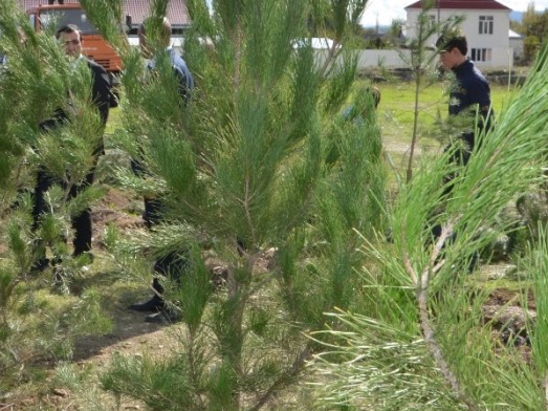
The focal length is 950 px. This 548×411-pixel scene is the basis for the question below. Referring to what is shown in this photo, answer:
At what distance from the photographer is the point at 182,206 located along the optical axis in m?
2.67

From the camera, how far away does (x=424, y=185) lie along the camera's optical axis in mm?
1318

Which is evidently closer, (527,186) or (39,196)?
(527,186)

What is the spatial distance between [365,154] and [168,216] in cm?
79

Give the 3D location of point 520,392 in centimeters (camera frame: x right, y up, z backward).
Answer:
(36, -27, -142)

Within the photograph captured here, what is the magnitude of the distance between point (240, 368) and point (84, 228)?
5.69 metres

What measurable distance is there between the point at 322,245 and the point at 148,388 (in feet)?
2.10

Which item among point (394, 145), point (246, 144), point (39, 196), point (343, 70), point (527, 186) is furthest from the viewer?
point (394, 145)

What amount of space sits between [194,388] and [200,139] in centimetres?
70

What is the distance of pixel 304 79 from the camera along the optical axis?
261 centimetres

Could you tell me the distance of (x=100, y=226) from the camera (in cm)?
1026

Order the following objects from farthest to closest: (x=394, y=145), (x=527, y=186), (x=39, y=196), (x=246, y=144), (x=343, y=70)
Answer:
(x=394, y=145)
(x=39, y=196)
(x=343, y=70)
(x=246, y=144)
(x=527, y=186)

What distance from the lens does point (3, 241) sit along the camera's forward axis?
446 centimetres

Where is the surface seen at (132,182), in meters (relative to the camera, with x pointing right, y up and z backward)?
(-0.43, 0.07, -2.85)

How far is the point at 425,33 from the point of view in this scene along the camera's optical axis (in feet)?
23.8

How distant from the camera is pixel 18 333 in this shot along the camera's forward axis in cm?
408

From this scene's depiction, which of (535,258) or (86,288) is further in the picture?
(86,288)

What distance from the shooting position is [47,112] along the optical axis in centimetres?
401

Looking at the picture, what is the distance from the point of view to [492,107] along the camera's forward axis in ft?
4.91

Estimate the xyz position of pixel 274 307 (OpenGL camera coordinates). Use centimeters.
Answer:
(0, -30, -280)

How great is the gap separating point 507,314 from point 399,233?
0.25m

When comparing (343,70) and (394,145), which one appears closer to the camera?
(343,70)

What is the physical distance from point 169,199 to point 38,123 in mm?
1546
